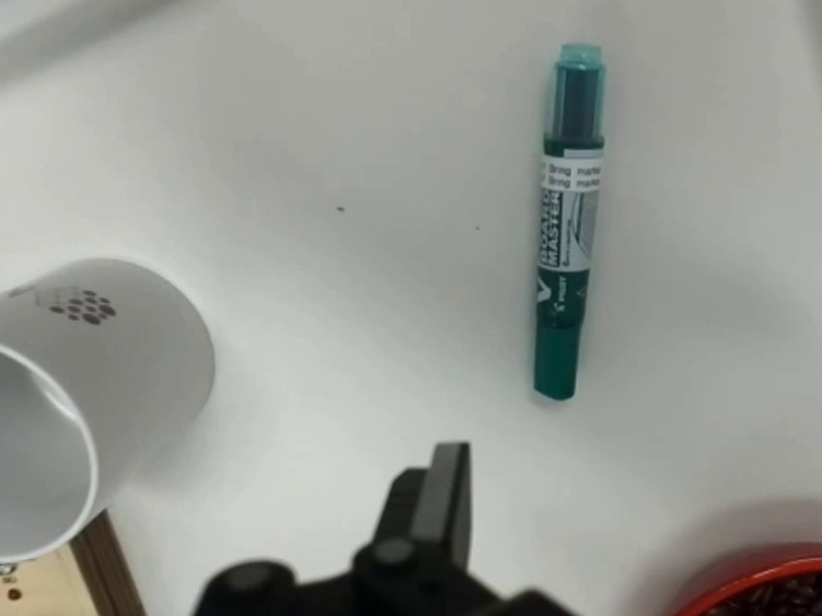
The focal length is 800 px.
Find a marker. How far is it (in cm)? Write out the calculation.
Position in the image: (574, 142)
Opposite edges: (555, 398), (580, 45)
Span in the image = sqrt((580 - 555)^2 + (398 - 45)^2) = 354 px
Real span ≈ 13.6 cm
Distance = focal length * real span / span in the image = 800 * 13.6 / 354 = 30.7 cm
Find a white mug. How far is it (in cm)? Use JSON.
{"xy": [10, 407], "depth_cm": 33.3}
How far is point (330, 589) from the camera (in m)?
0.117
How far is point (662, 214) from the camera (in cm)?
31.8
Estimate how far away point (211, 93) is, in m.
0.304
